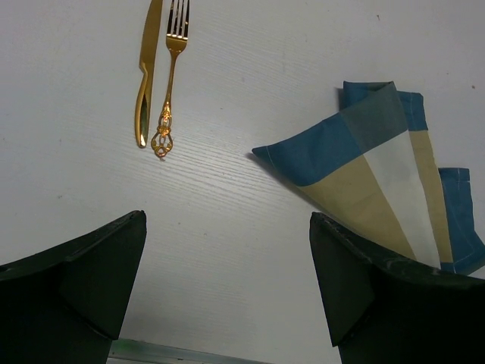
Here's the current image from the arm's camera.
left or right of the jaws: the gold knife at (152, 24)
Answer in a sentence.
Relative to my fingers, the gold knife at (152, 24) is on my left.
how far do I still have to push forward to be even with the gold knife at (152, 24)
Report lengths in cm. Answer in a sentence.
In the pointing direction, the distance still to close between the jaws and the gold knife at (152, 24) is 31.5 cm.
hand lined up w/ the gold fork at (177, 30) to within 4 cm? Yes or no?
no
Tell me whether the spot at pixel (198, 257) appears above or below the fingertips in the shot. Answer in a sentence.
In the shot, the spot at pixel (198, 257) is below the fingertips.
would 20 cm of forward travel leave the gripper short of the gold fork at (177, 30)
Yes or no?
yes
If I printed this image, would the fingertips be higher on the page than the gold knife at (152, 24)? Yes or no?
No.
